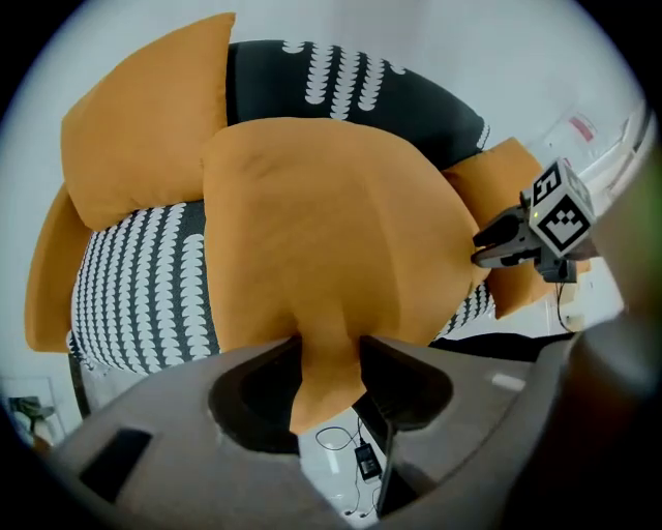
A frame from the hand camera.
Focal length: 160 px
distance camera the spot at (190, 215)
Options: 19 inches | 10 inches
10 inches
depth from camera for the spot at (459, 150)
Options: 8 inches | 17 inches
17 inches
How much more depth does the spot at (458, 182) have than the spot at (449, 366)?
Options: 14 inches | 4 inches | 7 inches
14 inches
